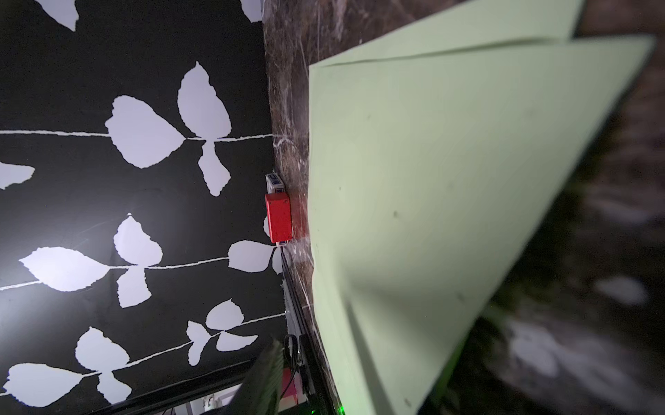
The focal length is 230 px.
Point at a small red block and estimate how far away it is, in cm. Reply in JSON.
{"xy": [278, 203], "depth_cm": 30.0}
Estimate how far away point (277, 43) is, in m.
0.244
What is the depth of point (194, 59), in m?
0.354
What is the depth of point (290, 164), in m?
0.267
